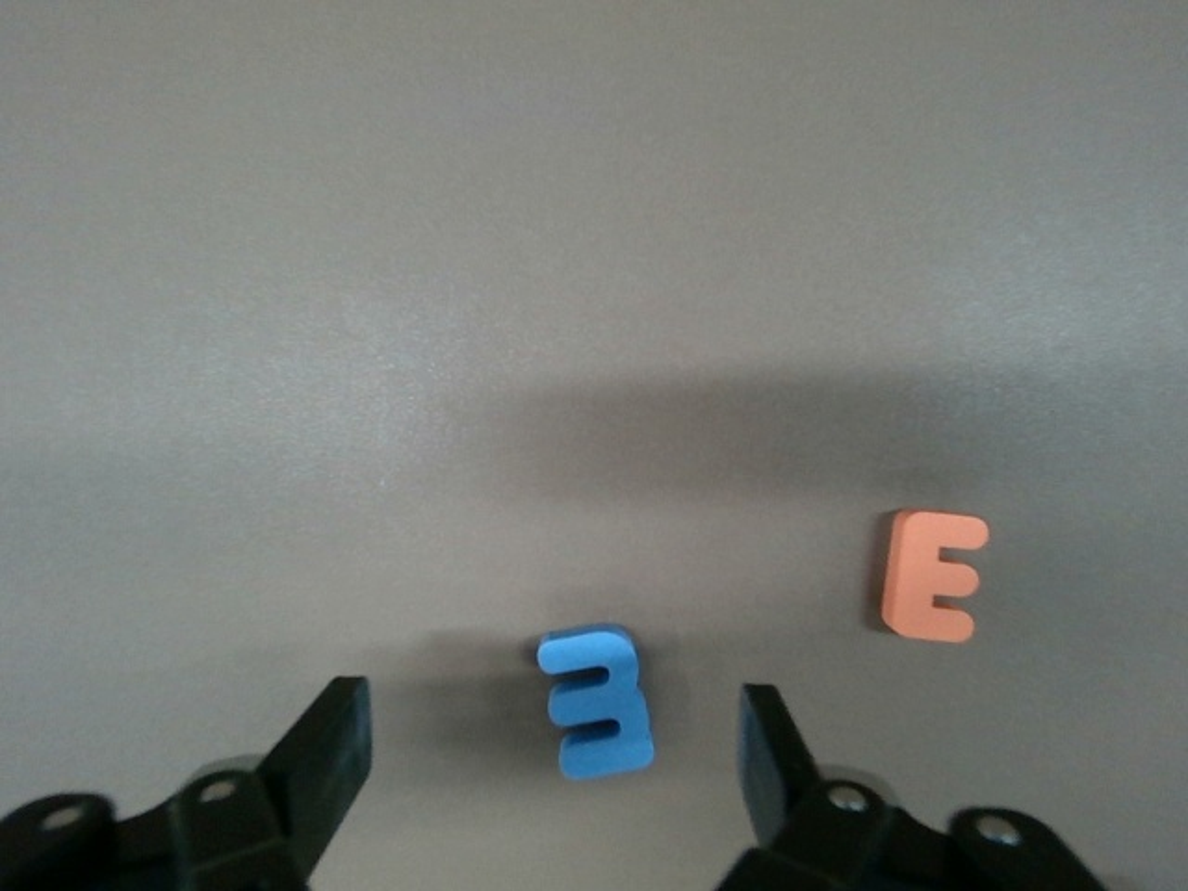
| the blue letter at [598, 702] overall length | 38 mm |
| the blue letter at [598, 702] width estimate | 24 mm |
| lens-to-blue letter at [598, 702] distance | 180 mm |
